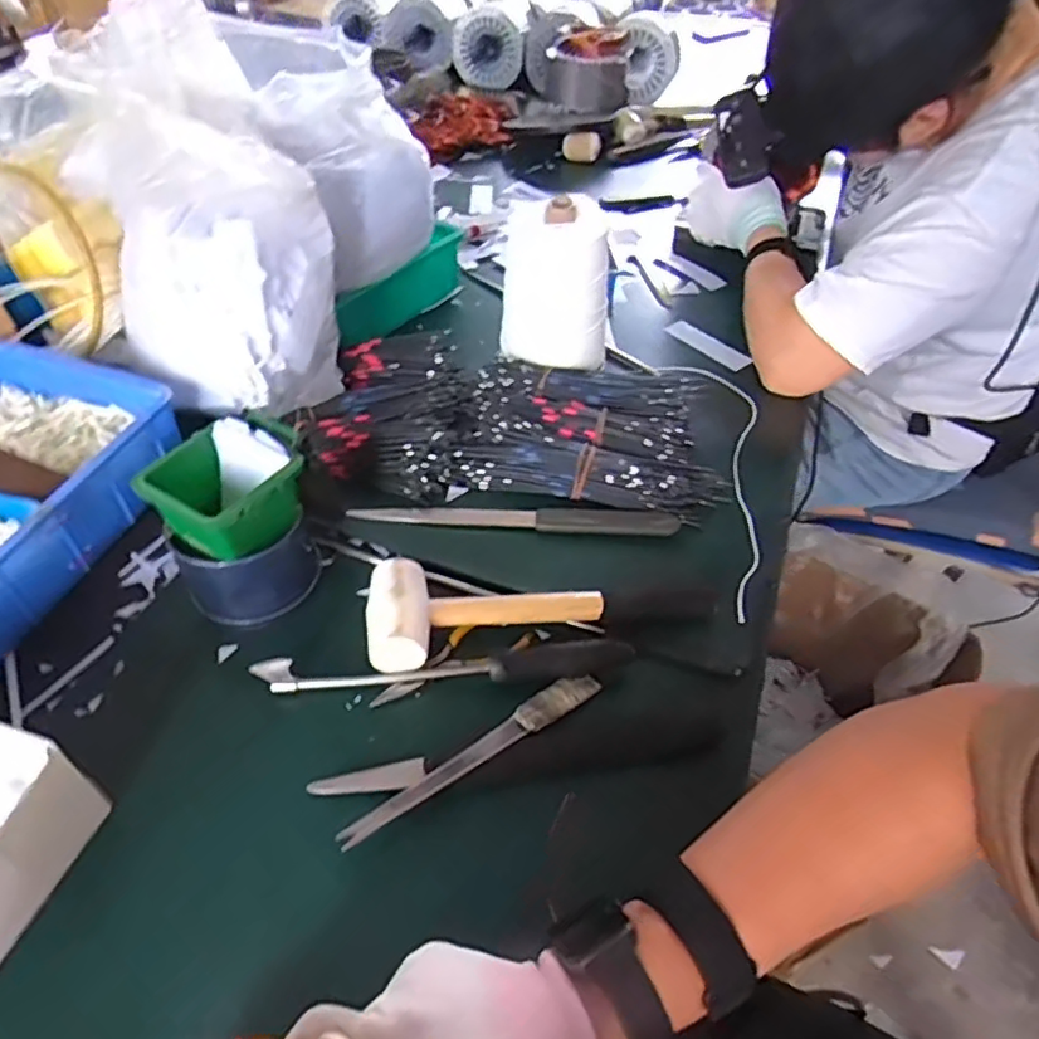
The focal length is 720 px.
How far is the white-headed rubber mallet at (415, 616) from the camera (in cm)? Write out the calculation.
Endpoints: (364, 614), (603, 614)
Real size ≈ 17.7 cm
Size in pixels = 603 − 364 = 239 px
Distance = focal length × real size ÷ size in pixels = 720 × 17.7 ÷ 239 = 53.3 cm
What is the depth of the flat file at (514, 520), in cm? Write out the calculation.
Endpoints: (348, 510), (682, 527)
Real size ≈ 29.1 cm
Size in pixels = √((682 − 348)² + (527 − 510)²) = 334 px
Distance = focal length × real size ÷ size in pixels = 720 × 29.1 ÷ 334 = 62.7 cm
